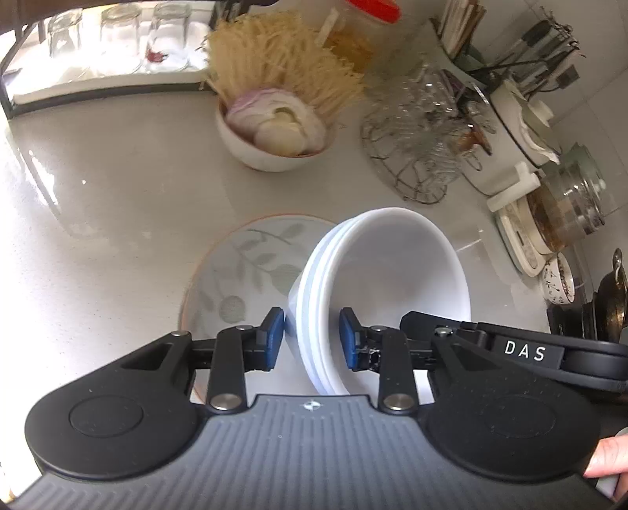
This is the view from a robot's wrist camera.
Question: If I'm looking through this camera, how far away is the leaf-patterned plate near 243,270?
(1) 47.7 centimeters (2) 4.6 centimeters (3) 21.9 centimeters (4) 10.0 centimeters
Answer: 3

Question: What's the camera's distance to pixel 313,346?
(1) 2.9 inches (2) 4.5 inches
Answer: 2

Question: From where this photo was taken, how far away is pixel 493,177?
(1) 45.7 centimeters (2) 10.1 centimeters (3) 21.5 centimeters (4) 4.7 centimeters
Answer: 1

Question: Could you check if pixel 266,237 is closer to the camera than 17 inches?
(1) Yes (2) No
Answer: 1

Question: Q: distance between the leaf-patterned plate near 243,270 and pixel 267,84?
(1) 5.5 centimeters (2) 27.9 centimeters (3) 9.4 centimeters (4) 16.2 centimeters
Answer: 4

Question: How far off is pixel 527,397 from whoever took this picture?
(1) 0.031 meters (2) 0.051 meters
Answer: 2

